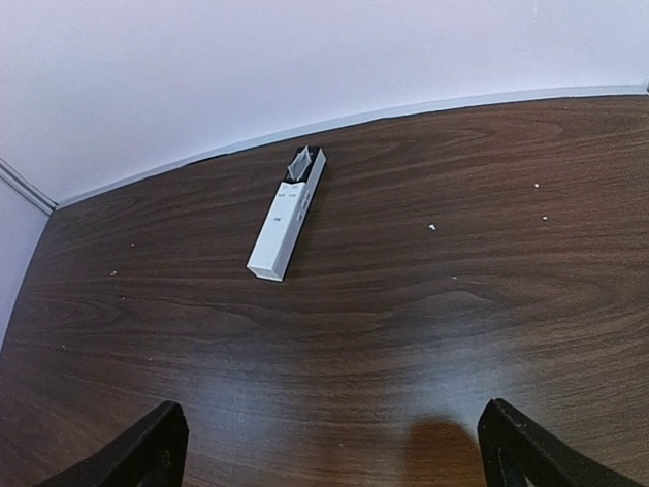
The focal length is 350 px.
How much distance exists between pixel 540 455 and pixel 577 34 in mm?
436

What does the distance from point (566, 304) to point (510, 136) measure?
0.192 m

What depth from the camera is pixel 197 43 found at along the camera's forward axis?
0.354m

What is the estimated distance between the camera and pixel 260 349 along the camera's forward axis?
30.2cm

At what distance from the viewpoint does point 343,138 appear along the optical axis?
406mm

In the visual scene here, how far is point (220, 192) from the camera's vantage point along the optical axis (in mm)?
431

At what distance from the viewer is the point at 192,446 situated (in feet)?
0.888

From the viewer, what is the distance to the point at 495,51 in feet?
1.066

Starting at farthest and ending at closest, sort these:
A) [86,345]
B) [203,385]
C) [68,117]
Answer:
1. [68,117]
2. [86,345]
3. [203,385]

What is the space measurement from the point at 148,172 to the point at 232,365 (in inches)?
15.37

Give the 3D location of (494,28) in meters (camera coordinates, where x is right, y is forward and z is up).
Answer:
(0.186, 0.302, 0.236)

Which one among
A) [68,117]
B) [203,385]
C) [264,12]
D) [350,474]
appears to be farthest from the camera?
[68,117]

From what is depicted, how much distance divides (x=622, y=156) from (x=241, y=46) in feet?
1.461

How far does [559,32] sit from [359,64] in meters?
0.244

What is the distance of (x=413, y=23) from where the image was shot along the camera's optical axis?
0.316 meters

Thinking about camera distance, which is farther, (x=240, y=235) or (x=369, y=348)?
(x=240, y=235)

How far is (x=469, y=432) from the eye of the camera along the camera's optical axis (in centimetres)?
21.2

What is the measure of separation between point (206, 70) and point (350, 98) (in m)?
0.185

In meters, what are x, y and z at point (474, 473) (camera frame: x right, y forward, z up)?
(0.105, 0.195, -0.163)

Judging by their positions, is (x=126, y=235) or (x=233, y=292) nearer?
(x=233, y=292)

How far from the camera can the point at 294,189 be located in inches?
13.82

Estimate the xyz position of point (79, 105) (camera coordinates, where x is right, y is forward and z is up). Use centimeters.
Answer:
(-38.5, 42.8, 21.5)

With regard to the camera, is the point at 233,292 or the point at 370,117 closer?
the point at 233,292
